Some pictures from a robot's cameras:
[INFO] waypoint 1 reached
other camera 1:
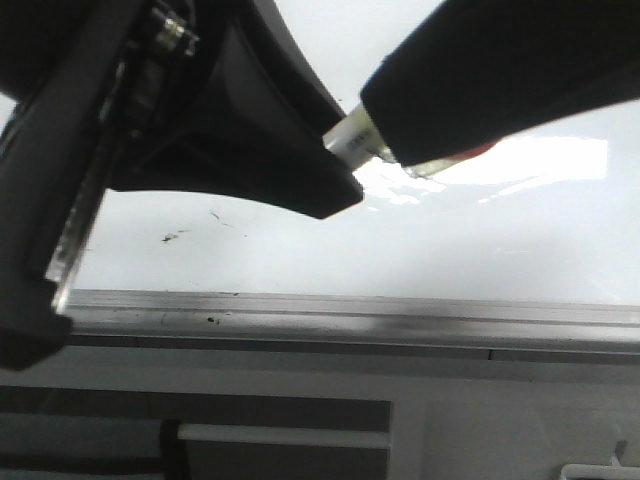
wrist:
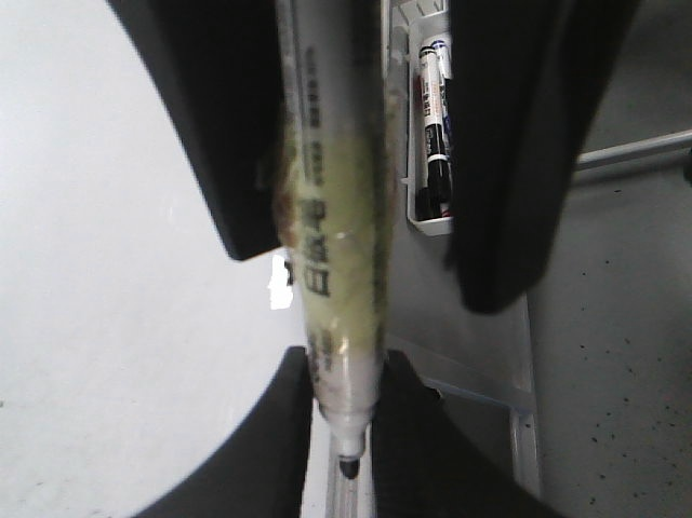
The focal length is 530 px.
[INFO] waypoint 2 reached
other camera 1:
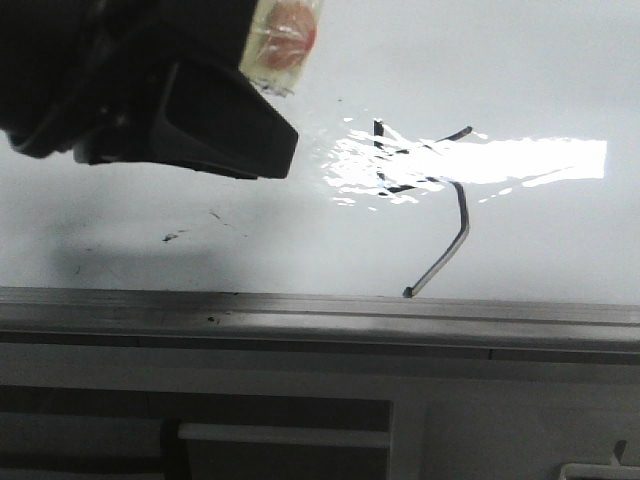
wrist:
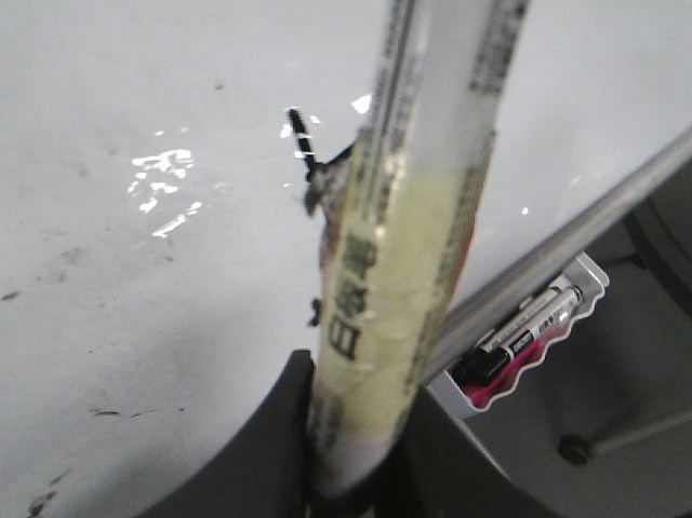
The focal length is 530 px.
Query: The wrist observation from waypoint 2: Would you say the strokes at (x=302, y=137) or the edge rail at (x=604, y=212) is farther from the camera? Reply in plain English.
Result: Ranking the strokes at (x=302, y=137) and the edge rail at (x=604, y=212) by depth, the farther comes out as the edge rail.
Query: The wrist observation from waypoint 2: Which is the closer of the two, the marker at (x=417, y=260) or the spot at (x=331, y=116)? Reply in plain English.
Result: Weighing the marker at (x=417, y=260) against the spot at (x=331, y=116) for camera distance, the nearer is the marker at (x=417, y=260).
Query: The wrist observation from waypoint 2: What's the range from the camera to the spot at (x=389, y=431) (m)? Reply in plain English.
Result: The distance from the camera to the spot at (x=389, y=431) comes out to 0.096 m.
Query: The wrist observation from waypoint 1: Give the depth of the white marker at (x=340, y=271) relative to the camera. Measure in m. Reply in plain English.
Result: In camera coordinates, the white marker at (x=340, y=271) has a depth of 0.086 m.
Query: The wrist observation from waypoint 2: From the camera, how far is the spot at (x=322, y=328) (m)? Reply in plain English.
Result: Looking through the camera, the spot at (x=322, y=328) is about 0.092 m away.
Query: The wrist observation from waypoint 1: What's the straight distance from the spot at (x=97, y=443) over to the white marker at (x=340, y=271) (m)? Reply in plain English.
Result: The spot at (x=97, y=443) and the white marker at (x=340, y=271) are 0.156 m apart.
